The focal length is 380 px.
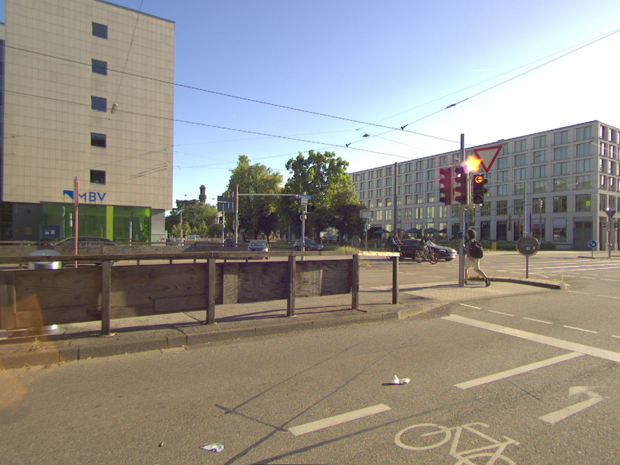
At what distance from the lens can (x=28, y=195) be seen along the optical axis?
1249 inches

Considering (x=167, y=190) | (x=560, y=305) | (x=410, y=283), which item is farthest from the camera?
(x=167, y=190)

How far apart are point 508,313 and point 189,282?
6176 millimetres

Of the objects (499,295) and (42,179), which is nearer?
(499,295)

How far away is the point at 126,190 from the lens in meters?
36.1

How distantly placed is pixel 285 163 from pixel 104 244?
53.2 meters

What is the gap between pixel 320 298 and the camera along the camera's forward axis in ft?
26.9

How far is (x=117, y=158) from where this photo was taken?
117ft

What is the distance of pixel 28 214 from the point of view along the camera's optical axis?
3195 cm

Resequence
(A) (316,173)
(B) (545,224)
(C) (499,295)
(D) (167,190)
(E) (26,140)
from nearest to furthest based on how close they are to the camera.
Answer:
1. (C) (499,295)
2. (E) (26,140)
3. (D) (167,190)
4. (A) (316,173)
5. (B) (545,224)

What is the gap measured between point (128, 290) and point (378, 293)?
607 cm

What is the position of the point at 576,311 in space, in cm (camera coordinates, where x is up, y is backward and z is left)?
(-155, -807, -540)

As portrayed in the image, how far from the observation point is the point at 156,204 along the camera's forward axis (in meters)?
37.6

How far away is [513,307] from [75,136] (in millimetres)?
37494

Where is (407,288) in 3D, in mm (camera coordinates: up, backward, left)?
(-1436, -10278, -2552)

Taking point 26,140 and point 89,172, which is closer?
point 26,140

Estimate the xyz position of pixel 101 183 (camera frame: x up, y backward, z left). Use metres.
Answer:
(4.47, -34.89, 19.64)

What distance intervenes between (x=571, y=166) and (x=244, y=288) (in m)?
87.3

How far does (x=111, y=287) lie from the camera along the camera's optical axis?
4.96 m

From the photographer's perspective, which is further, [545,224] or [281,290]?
[545,224]

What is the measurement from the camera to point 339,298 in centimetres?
821

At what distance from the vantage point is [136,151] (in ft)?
120

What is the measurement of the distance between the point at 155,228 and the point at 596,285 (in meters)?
35.5
